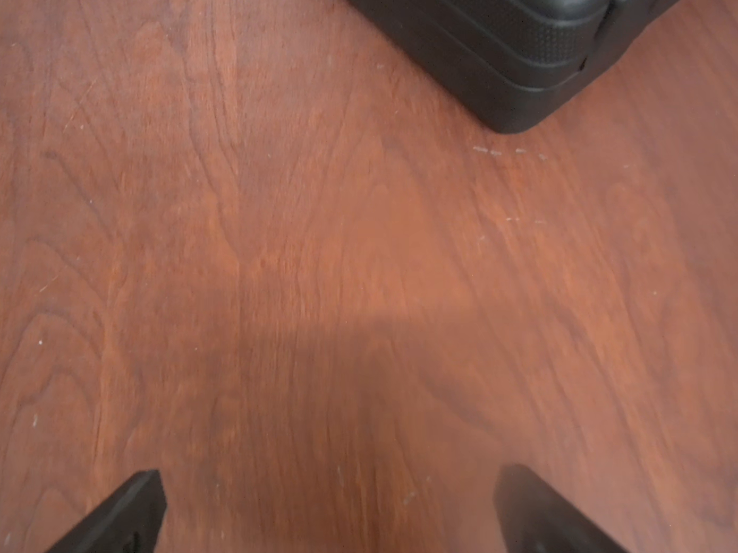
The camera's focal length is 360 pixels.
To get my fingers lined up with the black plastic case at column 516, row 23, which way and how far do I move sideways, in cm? 6.4 cm right to line up with the black plastic case at column 516, row 23.
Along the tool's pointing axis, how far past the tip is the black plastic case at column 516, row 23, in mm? The black plastic case at column 516, row 23: 89 mm.
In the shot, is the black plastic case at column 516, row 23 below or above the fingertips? In the shot, the black plastic case at column 516, row 23 is above the fingertips.
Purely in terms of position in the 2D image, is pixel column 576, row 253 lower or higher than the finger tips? In the 2D image, pixel column 576, row 253 appears higher than the finger tips.
